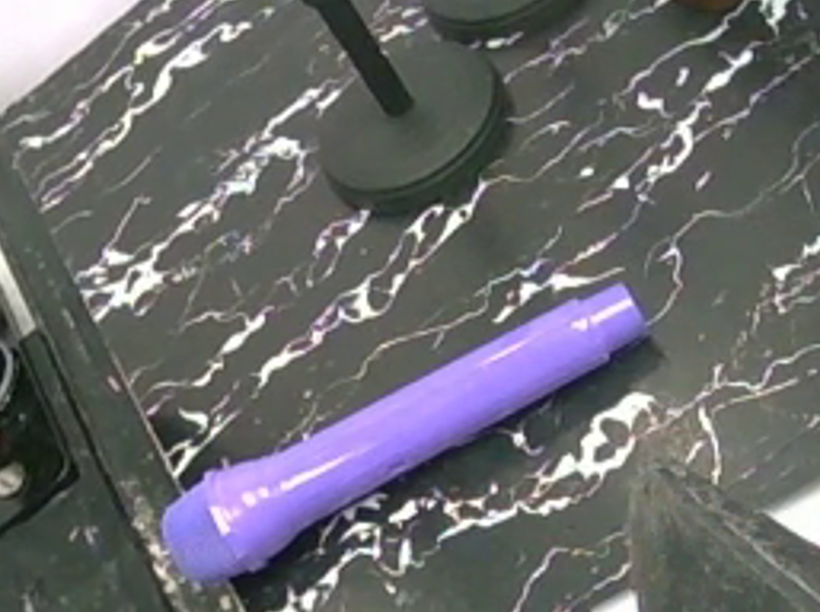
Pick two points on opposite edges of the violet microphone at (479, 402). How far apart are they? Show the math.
True size ≈ 23.2 cm
Edges: (170, 552), (647, 322)
Size in the image = √((647 − 170)² + (552 − 322)²) = 530 px
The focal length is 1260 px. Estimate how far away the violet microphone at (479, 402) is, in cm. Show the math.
Depth = focal length × true size / size in the image = 1260 × 23.2 / 530 = 55.2 cm
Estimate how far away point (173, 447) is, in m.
0.653
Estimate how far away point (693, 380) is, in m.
0.527
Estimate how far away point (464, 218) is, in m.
0.641
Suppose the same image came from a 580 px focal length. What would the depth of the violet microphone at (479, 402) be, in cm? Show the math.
Depth = focal length × true size / size in the image = 580 × 23.2 / 530 = 25.4 cm
